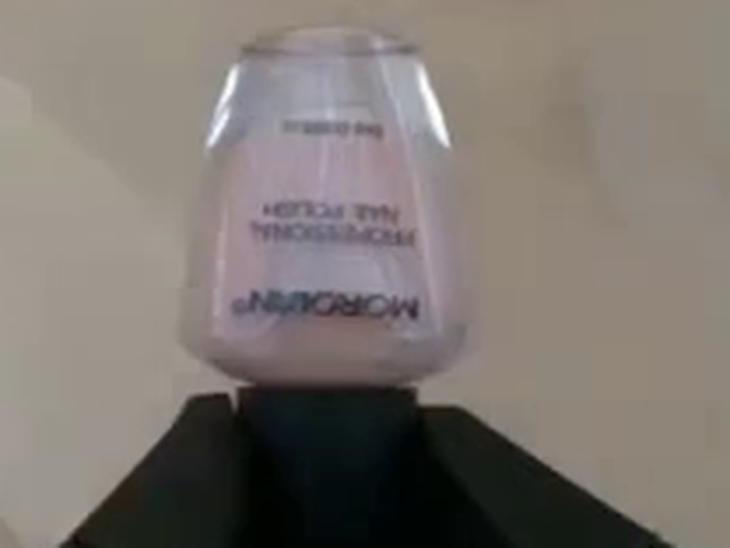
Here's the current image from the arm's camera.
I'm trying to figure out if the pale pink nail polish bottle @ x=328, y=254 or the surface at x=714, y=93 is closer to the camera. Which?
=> the pale pink nail polish bottle @ x=328, y=254
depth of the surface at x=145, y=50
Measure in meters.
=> 0.179 meters
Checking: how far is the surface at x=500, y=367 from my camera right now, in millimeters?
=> 169 millimeters
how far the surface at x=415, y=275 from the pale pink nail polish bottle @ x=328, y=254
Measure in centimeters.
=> 0.8 centimeters
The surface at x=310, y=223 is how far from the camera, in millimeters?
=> 100 millimeters
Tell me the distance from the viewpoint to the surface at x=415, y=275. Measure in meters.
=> 0.099 meters
